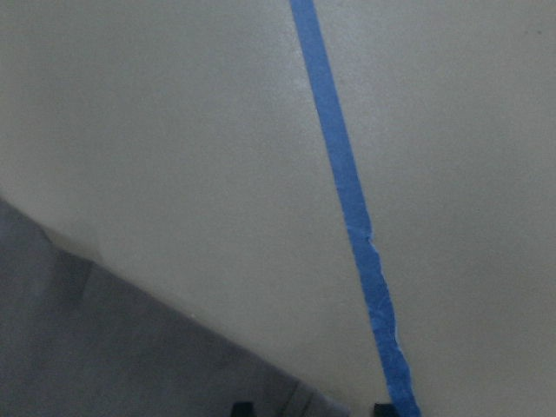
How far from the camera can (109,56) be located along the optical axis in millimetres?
186

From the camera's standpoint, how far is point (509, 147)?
0.166m

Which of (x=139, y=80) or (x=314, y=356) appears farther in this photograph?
(x=139, y=80)

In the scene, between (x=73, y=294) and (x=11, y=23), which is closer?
(x=73, y=294)

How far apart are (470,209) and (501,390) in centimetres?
7.1

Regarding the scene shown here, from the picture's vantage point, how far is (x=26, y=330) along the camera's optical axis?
0.557 feet

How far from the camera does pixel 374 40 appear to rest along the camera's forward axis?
0.177 metres

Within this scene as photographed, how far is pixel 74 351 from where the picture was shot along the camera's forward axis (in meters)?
0.168

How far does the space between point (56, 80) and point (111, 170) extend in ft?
0.173

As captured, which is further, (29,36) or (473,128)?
(29,36)

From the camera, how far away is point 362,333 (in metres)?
0.162

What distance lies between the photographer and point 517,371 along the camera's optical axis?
0.509ft

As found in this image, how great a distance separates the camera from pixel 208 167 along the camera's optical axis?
17.6 centimetres

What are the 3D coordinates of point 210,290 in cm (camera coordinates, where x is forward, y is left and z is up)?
(16.9, 2.9, -3.5)

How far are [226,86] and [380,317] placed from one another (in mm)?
119

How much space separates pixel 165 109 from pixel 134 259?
0.222 feet

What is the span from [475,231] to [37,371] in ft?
0.625

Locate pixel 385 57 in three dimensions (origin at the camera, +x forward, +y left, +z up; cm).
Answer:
(17.5, -4.6, 6.5)

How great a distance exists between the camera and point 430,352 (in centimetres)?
15.9

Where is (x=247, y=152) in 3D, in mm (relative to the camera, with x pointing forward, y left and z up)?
(175, 14, 24)

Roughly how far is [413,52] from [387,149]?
0.045 m
